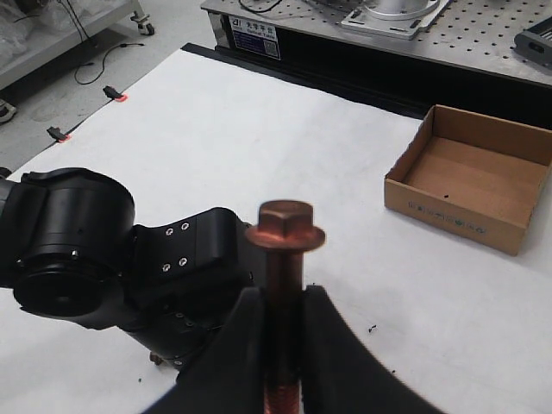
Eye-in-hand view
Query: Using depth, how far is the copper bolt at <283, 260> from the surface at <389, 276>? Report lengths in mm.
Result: Around 394 millimetres.
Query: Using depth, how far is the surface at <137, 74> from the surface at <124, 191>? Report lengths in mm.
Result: Around 1992 millimetres.
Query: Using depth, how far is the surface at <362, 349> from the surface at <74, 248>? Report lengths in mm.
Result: Around 195 millimetres.
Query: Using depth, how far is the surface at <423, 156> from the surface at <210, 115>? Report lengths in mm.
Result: Around 347 millimetres.
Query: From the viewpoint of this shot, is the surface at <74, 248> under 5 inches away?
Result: Nope.
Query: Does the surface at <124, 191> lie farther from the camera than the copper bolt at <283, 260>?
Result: Yep.
